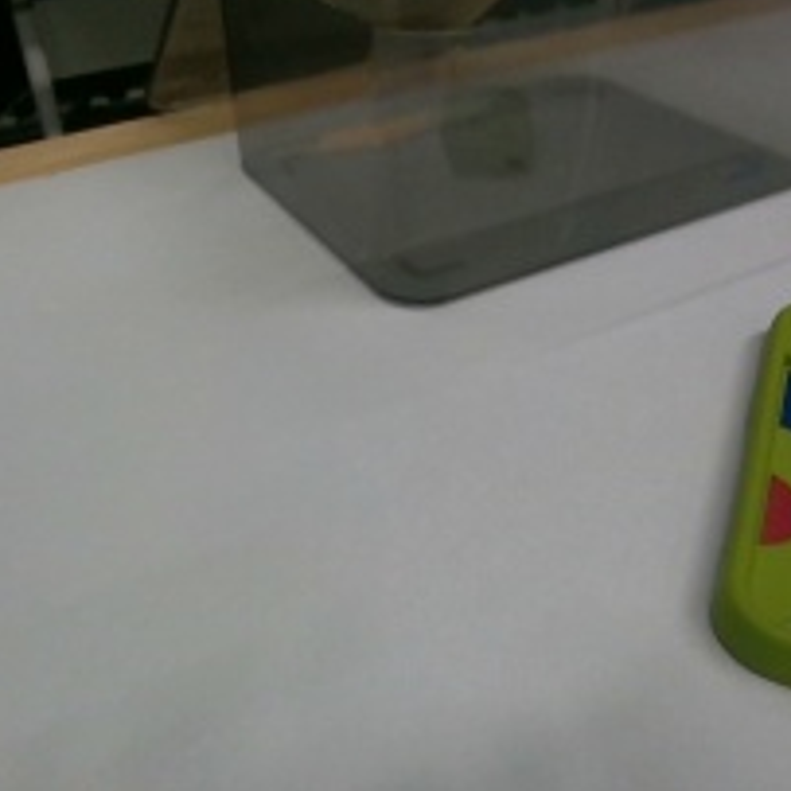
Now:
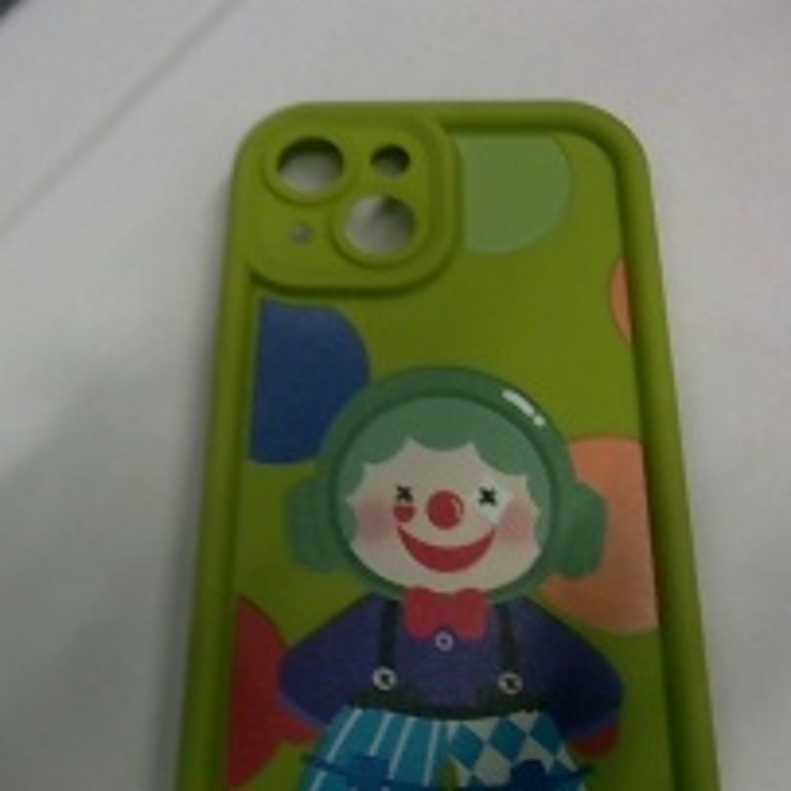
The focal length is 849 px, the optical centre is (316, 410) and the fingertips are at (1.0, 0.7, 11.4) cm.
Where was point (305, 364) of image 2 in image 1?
out of view
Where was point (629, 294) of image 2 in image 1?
out of view
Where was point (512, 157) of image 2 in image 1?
out of view
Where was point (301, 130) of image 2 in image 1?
out of view
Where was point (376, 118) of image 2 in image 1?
out of view
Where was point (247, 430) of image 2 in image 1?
[778, 416]
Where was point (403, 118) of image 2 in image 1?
out of view
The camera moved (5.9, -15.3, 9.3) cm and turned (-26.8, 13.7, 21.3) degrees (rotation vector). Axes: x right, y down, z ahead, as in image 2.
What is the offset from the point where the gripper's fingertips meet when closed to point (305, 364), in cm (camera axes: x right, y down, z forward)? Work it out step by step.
Match in image 1: out of view, so can't triangulate
Depth ≈ 14.3 cm
Right of the camera = (x − centre x) × depth / focal length = (305 − 316) × 14.3 / 849 = -0.2 cm
Down from the camera = (y − centre y) × depth / focal length = (364 − 410) × 14.3 / 849 = -0.8 cm
From the fingertips = (right, down, depth) − fingertips = (-0.2, -0.8, 14.3) − (1.0, 0.7, 11.4) = (-1.2, -1.5, 2.9) cm
Between the fingers? no
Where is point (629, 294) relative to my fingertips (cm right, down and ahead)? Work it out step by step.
Match in image 1: out of view, so can't triangulate
Depth ≈ 14.5 cm
Right of the camera = (x − centre x) × depth / focal length = (629 − 316) × 14.5 / 849 = 5.3 cm
Down from the camera = (y − centre y) × depth / focal length = (294 − 410) × 14.5 / 849 = -2.0 cm
From the fingertips = (right, down, depth) − fingertips = (5.3, -2.0, 14.5) − (1.0, 0.7, 11.4) = (4.3, -2.7, 3.1) cm
Between the fingers? no
